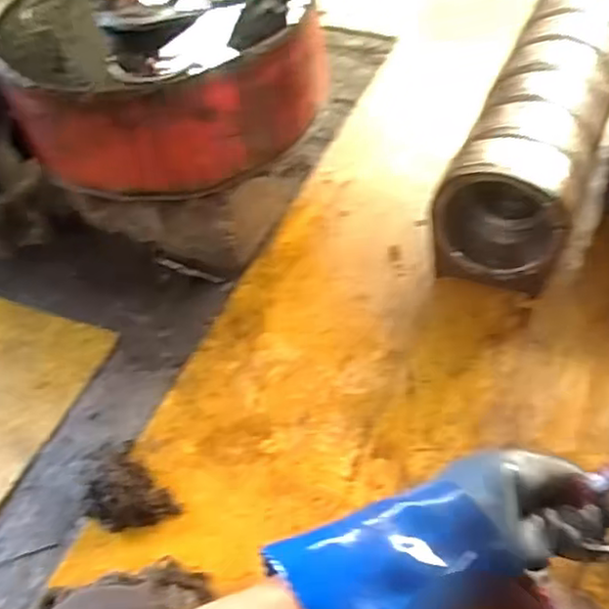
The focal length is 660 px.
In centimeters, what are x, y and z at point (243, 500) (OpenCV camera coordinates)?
(-8.9, 28.9, 92.6)

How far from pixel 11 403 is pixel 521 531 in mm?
964

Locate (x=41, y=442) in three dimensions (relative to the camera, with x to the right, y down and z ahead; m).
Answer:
(-0.418, 0.224, 1.034)

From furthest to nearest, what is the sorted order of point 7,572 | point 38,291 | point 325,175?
point 325,175 > point 38,291 > point 7,572

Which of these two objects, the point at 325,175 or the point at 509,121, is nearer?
the point at 509,121

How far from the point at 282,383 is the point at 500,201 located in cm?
49.1

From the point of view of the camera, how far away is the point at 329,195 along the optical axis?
1.36 metres

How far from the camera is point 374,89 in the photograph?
5.079ft

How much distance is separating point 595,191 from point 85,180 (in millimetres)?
911

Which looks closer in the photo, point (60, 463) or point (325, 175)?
point (60, 463)

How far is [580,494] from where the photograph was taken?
0.38 m

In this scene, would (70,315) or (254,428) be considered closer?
(254,428)

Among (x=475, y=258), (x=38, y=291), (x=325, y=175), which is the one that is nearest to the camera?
(x=475, y=258)

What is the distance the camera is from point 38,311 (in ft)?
4.03

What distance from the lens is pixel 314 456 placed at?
973 millimetres

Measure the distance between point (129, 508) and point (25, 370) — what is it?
1.261 ft

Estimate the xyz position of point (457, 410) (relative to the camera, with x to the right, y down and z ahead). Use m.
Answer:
(0.236, 0.167, 1.000)

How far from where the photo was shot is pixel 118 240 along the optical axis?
1.33 meters

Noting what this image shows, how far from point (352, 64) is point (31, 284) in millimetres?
874

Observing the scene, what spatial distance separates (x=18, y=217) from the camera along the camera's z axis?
1.33 m

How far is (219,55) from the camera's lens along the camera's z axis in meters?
1.03

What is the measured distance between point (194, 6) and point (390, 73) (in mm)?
546

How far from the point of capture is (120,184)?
1.14m
